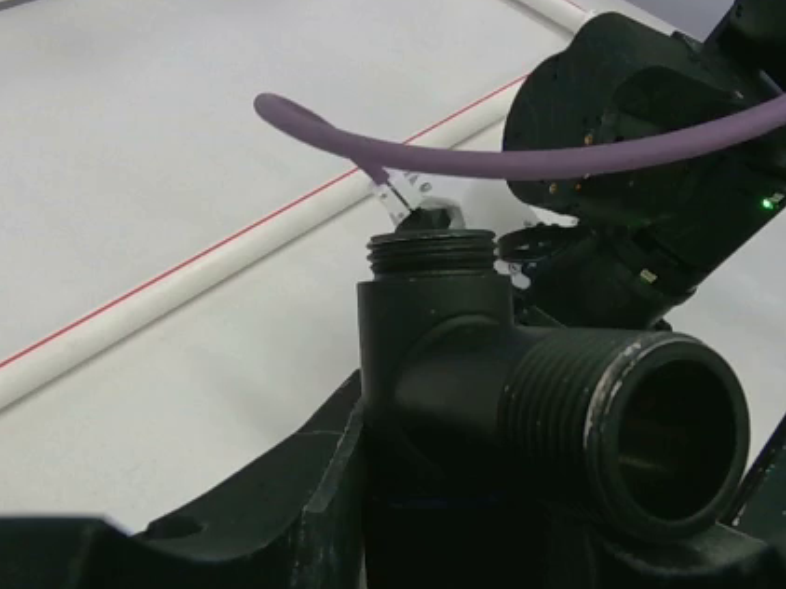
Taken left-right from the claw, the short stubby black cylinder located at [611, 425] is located 1.5 cm to the right.
